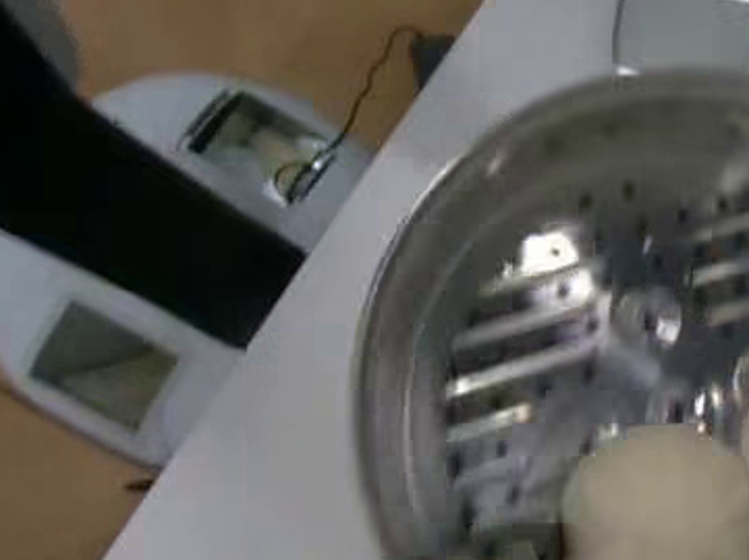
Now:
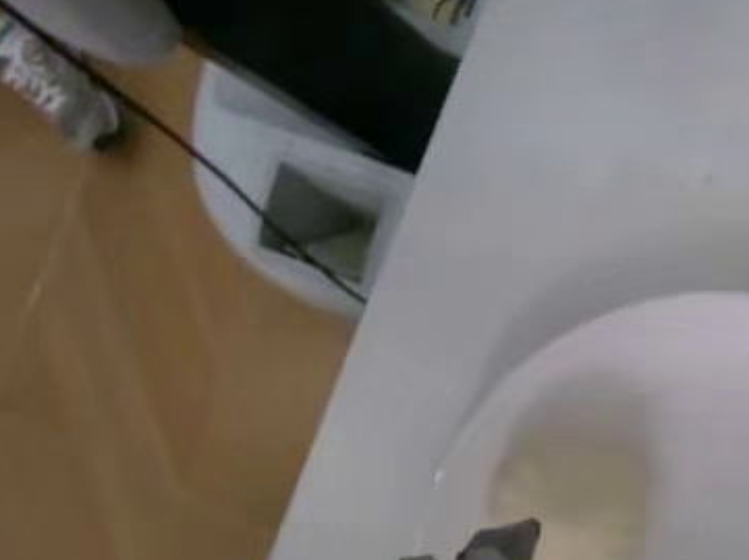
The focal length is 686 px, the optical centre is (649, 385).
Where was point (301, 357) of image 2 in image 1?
[63, 468]
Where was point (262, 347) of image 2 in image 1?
[18, 450]
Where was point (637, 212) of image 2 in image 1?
out of view
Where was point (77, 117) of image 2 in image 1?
out of view
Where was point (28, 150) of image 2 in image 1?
out of view
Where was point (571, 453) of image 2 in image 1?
out of view
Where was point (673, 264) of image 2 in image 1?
out of view
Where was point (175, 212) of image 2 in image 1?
out of view
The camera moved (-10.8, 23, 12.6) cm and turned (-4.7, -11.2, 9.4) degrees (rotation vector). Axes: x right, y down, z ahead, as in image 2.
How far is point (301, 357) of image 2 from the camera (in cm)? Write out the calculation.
Same point in image 1: (63, 468)
Lens distortion: too large to triangulate
Depth by eye ≈ 120.1 cm
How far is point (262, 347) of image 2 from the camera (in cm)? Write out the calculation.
Same point in image 1: (18, 450)
Lens distortion: too large to triangulate
Depth by eye ≈ 120.8 cm
